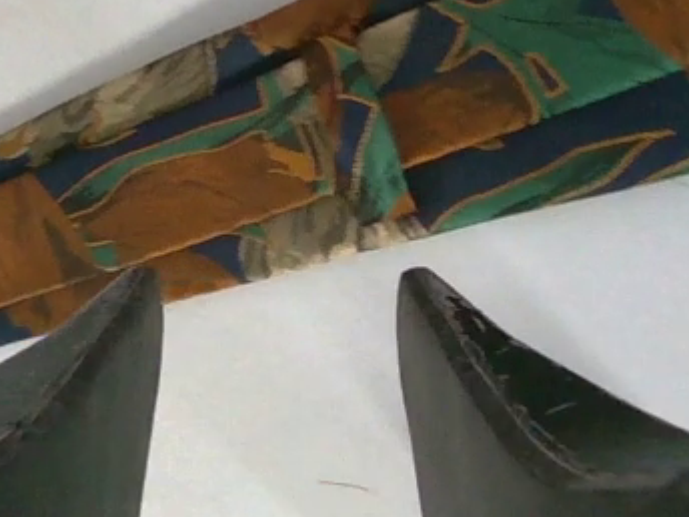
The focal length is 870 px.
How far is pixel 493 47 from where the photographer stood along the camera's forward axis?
183 mm

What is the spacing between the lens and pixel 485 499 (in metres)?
0.09

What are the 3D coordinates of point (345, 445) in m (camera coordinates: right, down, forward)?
(0.000, 0.050, 0.240)

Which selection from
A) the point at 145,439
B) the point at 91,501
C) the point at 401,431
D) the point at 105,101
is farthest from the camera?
the point at 401,431

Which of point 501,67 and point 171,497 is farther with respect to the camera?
point 171,497

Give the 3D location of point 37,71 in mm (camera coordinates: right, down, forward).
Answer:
(-79, -48, 211)

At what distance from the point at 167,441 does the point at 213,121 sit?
10.0 cm

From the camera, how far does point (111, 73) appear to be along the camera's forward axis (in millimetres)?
208

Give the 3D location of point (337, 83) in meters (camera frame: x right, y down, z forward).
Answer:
(-0.002, -0.039, 0.188)

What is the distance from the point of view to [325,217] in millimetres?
205

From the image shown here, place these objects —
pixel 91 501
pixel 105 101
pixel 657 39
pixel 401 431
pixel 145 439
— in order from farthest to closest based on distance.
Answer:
pixel 401 431 > pixel 105 101 > pixel 657 39 > pixel 145 439 > pixel 91 501

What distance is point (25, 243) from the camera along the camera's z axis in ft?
0.72

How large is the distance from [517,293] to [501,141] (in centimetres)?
4.4

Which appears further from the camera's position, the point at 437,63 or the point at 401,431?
the point at 401,431

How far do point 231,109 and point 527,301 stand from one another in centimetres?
8.6

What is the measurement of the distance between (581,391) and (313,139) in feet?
0.37

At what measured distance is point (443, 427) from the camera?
108 millimetres

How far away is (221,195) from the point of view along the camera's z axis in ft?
0.67

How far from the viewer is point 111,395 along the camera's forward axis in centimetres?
10.7

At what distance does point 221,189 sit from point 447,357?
11.2 centimetres

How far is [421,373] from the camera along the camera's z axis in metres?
0.13

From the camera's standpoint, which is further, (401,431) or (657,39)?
(401,431)
